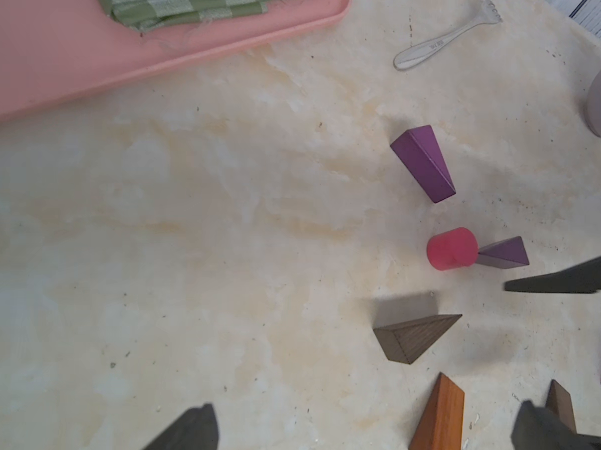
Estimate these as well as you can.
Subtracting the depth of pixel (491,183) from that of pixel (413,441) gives -0.080 meters.
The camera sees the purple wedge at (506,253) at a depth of 0.264 meters.
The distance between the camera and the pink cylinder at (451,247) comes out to 0.244 meters.
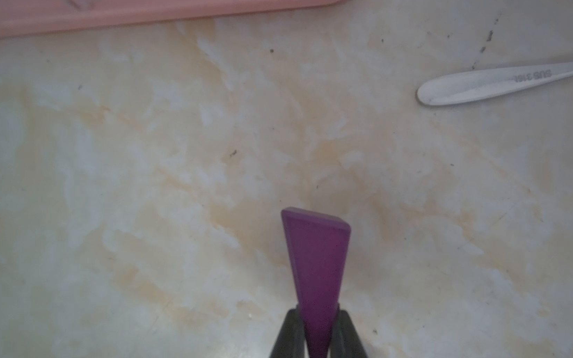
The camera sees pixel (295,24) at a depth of 0.128 meters.
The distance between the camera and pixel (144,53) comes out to 0.135 meters.
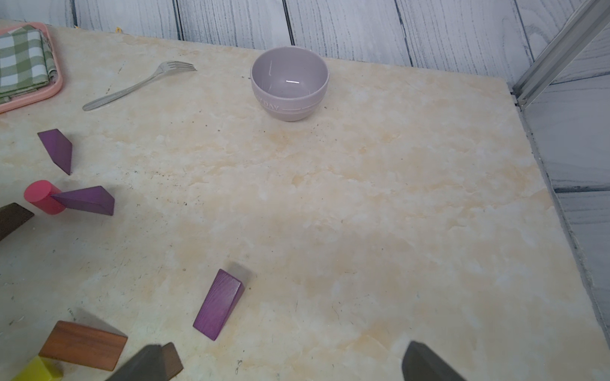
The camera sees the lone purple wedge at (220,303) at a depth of 0.251 meters.
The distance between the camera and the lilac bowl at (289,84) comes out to 0.413 meters.
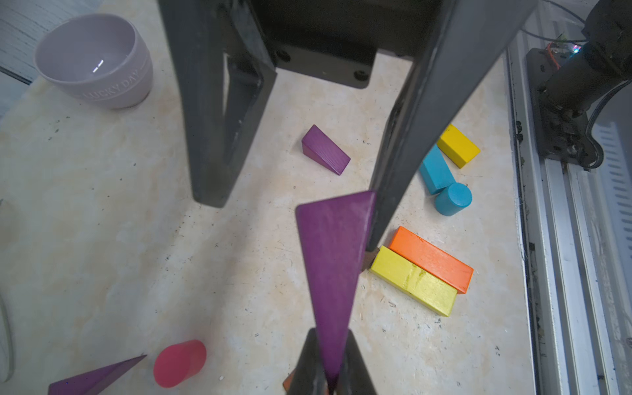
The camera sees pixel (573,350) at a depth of 0.223 meters.
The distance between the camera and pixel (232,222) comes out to 0.258 meters.
